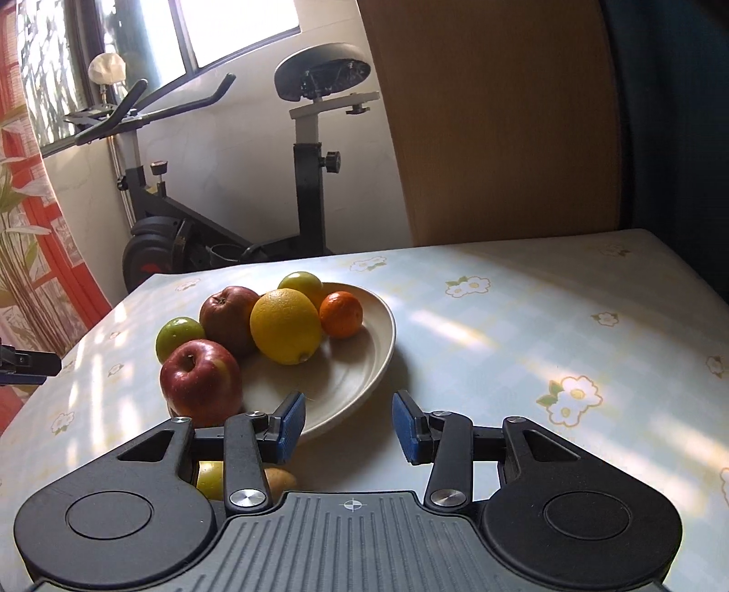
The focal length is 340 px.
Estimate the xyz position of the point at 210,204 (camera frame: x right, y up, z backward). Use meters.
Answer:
(-0.578, 0.356, -1.163)

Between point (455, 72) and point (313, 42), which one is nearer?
point (455, 72)

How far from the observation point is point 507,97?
0.334m

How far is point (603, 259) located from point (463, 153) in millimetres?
210

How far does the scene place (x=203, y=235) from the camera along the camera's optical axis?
2.970 feet

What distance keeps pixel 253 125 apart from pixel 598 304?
3.587 feet

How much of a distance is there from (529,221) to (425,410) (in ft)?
1.066

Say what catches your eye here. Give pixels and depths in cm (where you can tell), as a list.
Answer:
- dark red apple [228, 319]: 27.2 cm
- small tangerine [341, 314]: 27.5 cm
- cream plate [365, 365]: 25.2 cm
- pale green apple [302, 283]
- flowered table [524, 328]: 25.4 cm

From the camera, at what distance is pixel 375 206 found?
3.528 feet

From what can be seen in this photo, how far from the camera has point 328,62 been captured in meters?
0.535

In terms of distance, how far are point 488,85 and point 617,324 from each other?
0.984 ft

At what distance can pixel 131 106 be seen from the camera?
0.523 metres

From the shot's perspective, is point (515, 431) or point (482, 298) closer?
point (515, 431)

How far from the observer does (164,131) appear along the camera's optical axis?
1.020m

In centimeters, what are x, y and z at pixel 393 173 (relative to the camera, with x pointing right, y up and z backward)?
(9.1, 37.9, -100.5)

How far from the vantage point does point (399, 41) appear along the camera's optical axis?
1.055 feet

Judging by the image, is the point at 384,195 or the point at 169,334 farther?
the point at 384,195

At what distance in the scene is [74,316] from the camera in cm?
65.9
